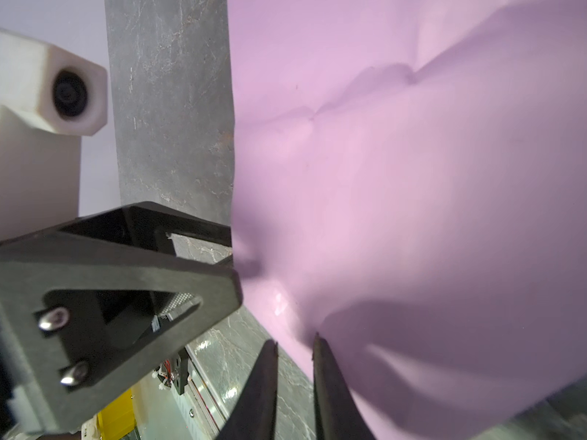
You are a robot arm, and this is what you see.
In the real scene, pixel (448,32) and pixel (475,306) are separated by 6.6 centimetres, point to point.
The range offset of pixel (57,62) beyond pixel (475,306) is 2.7 centimetres.
The depth of pixel (409,18) is 6.2 centimetres.
